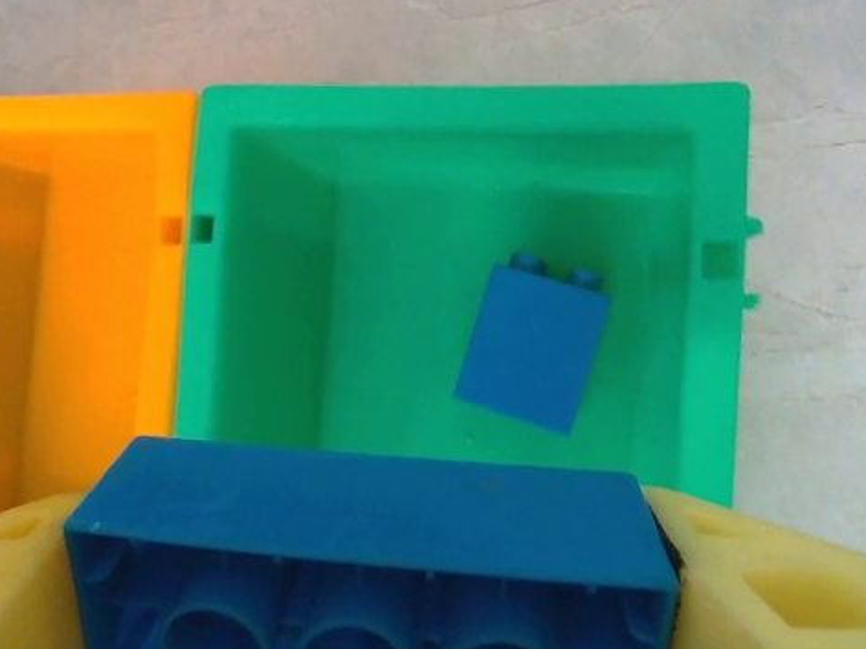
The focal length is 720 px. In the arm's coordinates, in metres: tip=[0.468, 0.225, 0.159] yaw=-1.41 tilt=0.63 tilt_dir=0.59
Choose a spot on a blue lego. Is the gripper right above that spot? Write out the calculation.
Blue lego: pixel (371, 523)
Spot straight below the gripper: (360, 530)
Offset right in the picture ~ 0.007 m
Offset up in the picture ~ 0.006 m
Picture right, in the arm's axes = (cos(yaw), sin(yaw)) = (cos(-1.41), sin(-1.41)) = (0.160, -0.987)
Picture up, in the arm's axes = (-sin(yaw), cos(yaw)) = (0.987, 0.160)
Move = offset right * picture right + offset up * picture up = 0.007 * (0.160, -0.987) + 0.006 * (0.987, 0.160) = (0.007, -0.006) m
Goal = tip + move = (0.468, 0.225) + (0.007, -0.006) = (0.475, 0.219) m
Length of the move = sqrt(0.007**2 + (-0.006)**2) = 0.009 m
Lined up (within 0.02 m)? 0.009 < 0.02, so yes
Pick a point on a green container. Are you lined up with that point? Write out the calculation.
Green container: pixel (257, 202)
Spot straight below the gripper: (360, 530)
Offset right in the picture ~ -0.049 m
Offset up in the picture ~ 0.060 m
Picture right, in the arm's axes = (cos(yaw), sin(yaw)) = (cos(-1.41), sin(-1.41)) = (0.160, -0.987)
Picture up, in the arm's axes = (-sin(yaw), cos(yaw)) = (0.987, 0.160)
Move = offset right * picture right + offset up * picture up = -0.049 * (0.160, -0.987) + 0.060 * (0.987, 0.160) = (0.051, 0.058) m
Goal = tip + move = (0.468, 0.225) + (0.051, 0.058) = (0.519, 0.283) m
Length of the move = sqrt(0.051**2 + 0.058**2) = 0.077 m
Lined up (within 0.02 m)? 0.077 >= 0.02, so no
